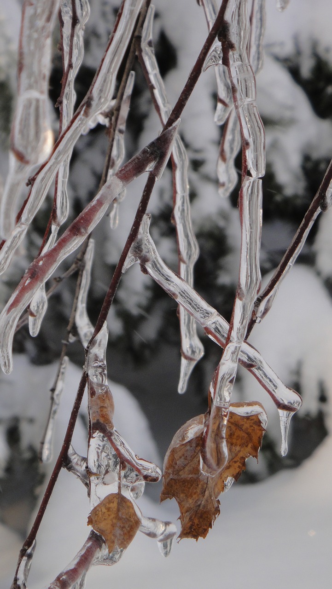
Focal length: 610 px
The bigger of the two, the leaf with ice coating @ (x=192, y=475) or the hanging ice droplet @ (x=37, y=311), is the leaf with ice coating.
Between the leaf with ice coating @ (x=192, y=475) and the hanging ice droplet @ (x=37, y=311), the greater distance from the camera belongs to the hanging ice droplet.
